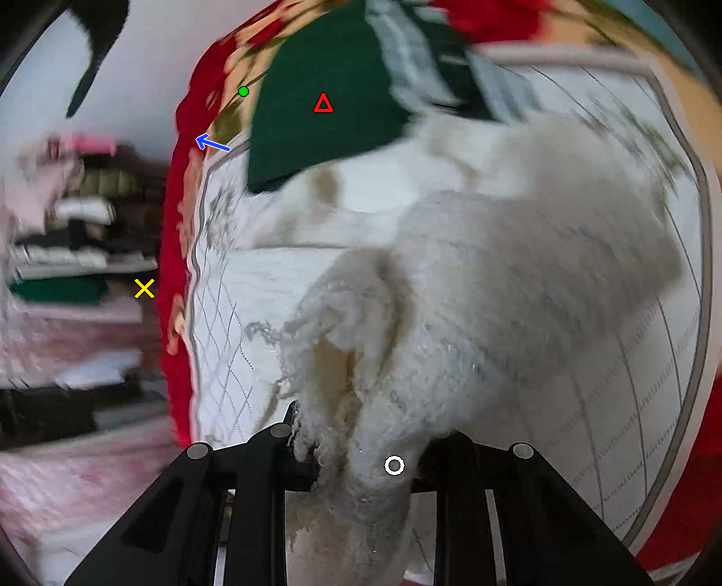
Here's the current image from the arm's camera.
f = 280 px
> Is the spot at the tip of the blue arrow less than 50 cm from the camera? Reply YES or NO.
NO
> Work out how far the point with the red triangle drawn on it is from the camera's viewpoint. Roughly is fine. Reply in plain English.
The camera is separated from the point with the red triangle drawn on it by 27 cm.
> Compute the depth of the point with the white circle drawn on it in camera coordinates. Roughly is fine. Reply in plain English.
From the lens, the point with the white circle drawn on it is about 6 cm away.
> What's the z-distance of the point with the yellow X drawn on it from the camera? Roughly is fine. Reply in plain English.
The point with the yellow X drawn on it has a depth from the camera of 153 cm.
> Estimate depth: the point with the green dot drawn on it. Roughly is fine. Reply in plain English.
The range from the camera to the point with the green dot drawn on it is 55 cm.
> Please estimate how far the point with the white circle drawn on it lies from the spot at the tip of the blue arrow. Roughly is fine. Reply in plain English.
The distance separating the point with the white circle drawn on it and the spot at the tip of the blue arrow is roughly 103 cm.
